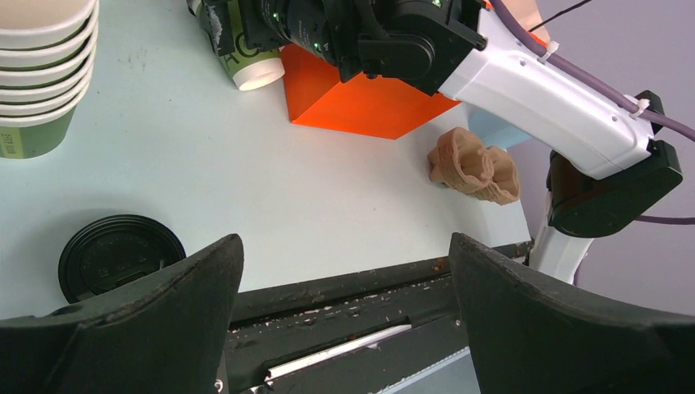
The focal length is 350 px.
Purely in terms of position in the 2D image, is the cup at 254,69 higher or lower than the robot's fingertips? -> In the 2D image, the cup at 254,69 appears higher than the robot's fingertips.
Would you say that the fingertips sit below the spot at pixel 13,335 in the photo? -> No.
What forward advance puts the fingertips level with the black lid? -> The forward distance from the fingertips along the gripper's axis to the black lid is 82 mm.
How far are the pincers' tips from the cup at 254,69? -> Straight-line range from the fingertips to the cup at 254,69: 323 mm.
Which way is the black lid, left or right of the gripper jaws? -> To center on the black lid, the arm must translate left.
